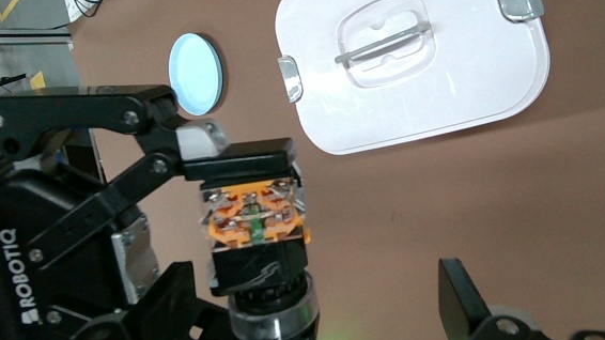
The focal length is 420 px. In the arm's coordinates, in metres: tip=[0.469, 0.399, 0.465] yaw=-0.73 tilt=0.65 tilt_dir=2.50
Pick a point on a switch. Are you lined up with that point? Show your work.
Switch: at (257, 218)
Where the gripper would land if lowered straight down: (317, 267)
Gap right in the picture ≈ 0.000 m
Gap up in the picture ≈ 0.031 m
Picture right, in the arm's axes = (cos(yaw), sin(yaw)) = (cos(-0.73), sin(-0.73)) = (0.745, -0.667)
Picture up, in the arm's axes = (-sin(yaw), cos(yaw)) = (0.667, 0.745)
Move = gap right × picture right + gap up × picture up = 0.000 × (0.745, -0.667) + 0.031 × (0.667, 0.745) = (0.021, 0.023) m
New position = tip + move = (0.469, 0.399) + (0.021, 0.023) = (0.490, 0.422) m
Distance to move = √(0.021² + 0.023²) = 0.031 m
Lined up (within 0.02 m)? 0.031 ≥ 0.02, so no
